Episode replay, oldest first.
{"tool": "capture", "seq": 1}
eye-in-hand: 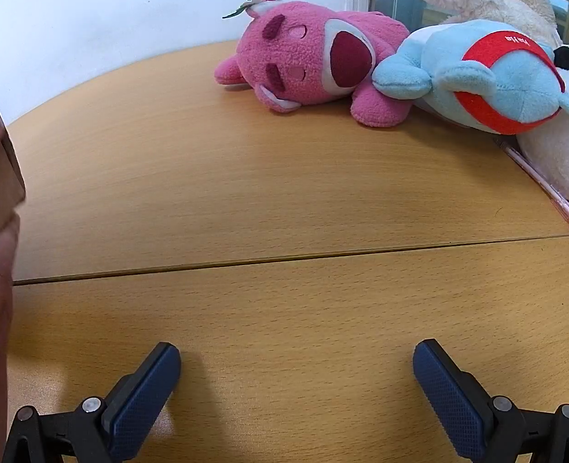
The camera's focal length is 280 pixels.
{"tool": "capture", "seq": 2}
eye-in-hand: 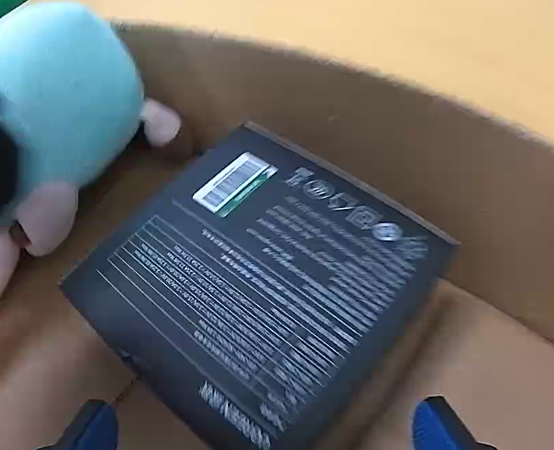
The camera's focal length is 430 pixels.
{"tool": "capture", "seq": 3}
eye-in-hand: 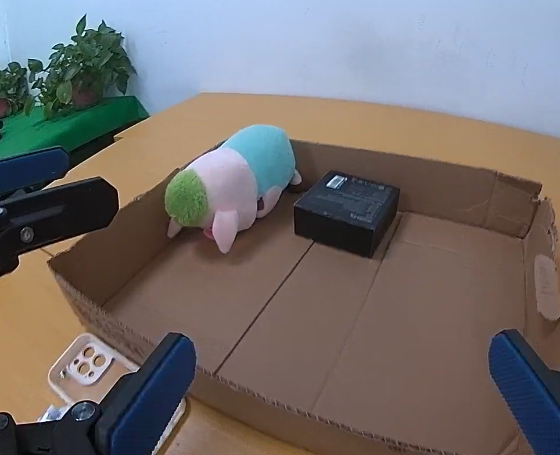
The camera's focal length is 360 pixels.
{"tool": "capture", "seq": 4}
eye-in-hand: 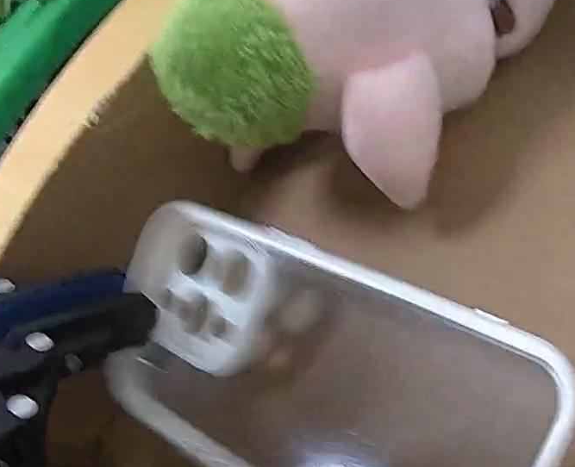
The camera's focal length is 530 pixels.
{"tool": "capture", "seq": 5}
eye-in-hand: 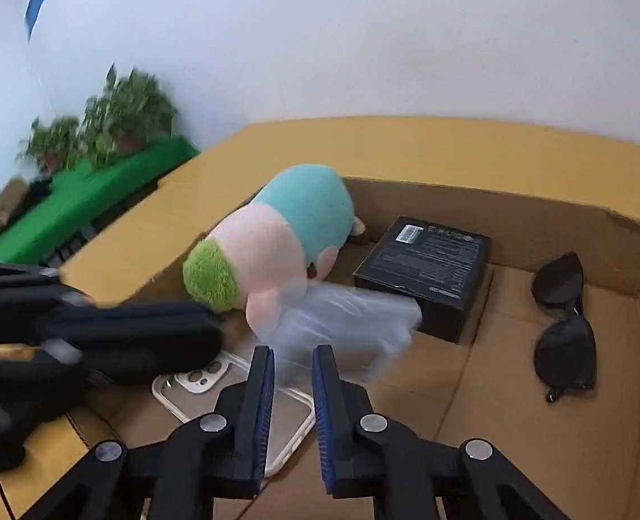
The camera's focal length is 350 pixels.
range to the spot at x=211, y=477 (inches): 2.5
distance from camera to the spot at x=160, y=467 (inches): 2.3
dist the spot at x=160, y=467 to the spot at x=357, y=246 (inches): 13.9
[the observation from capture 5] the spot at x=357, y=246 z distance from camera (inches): 15.7
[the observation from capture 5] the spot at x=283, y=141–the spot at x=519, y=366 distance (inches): 28.3
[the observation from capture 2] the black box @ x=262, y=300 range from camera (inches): 4.8
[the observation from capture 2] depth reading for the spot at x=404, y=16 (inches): 13.0
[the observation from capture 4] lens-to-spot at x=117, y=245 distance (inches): 8.2
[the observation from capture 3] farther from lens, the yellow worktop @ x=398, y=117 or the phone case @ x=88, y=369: yellow worktop
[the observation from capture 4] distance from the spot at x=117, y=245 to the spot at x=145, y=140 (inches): 1.7
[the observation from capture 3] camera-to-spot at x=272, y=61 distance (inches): 38.2
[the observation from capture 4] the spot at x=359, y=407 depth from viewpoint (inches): 6.1
